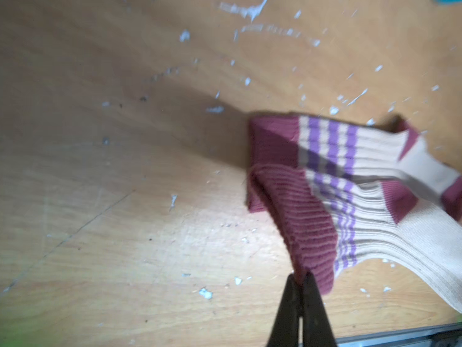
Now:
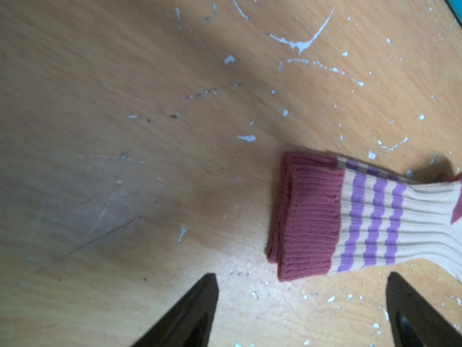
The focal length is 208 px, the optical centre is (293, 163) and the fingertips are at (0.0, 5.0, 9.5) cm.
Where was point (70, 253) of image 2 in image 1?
[82, 227]
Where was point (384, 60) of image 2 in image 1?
[337, 15]
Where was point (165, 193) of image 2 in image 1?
[151, 168]
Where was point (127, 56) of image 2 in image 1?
[85, 46]
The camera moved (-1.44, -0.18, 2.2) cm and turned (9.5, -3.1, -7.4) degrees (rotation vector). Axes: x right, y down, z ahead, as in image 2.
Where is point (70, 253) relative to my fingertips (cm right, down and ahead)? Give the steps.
Same point in image 1: (82, 227)
Lens distortion: small
Without the rotation = (82, 227) rotated by (-9.5, 3.1, 7.4) degrees = (85, 234)
Disparity in y = 234 − 253 = -19 px
Pixels from centre = 234 − 163 = 71 px
Depth = (focal length × move down − pixels from centre × move ahead) ÷ disparity = (208 × (-0.18) − 71 × 2.2) ÷ (-19) = (-37.44 − 156.2) ÷ (-19) = -193.64 ÷ (-19) = 10.2 cm
Right of the camera ≈ -11.0 cm
Down from the camera ≈ 4.1 cm
From the fingertips = (right, down, depth) − fingertips = (-11.0, 4.1, 10.2) − (0.0, 5.0, 9.5) = (-11.0, -0.9, 0.7) cm
If I closed now, would that point be between the fingertips? no
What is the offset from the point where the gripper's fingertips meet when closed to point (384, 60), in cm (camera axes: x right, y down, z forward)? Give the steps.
Same point in image 1: (337, 15)
Lens distortion: small
Without the rotation = (337, 15) rotated by (-9.5, 3.1, 7.4) degrees = (359, 67)
Disparity in x = 359 − 384 = -25 px
Pixels from centre = 359 − 293 = 66 px
Depth = (focal length × move right − pixels from centre × move ahead) ÷ disparity = (208 × (-1.44) − 66 × 2.2) ÷ (-25) = (-299.52 − 145.2) ÷ (-25) = -444.72 ÷ (-25) = 17.8 cm
Right of the camera ≈ 7.8 cm
Down from the camera ≈ -8.3 cm
From the fingertips = (right, down, depth) − fingertips = (7.8, -8.3, 17.8) − (0.0, 5.0, 9.5) = (7.8, -13.3, 8.3) cm
If I closed now, would that point be between the fingertips? no
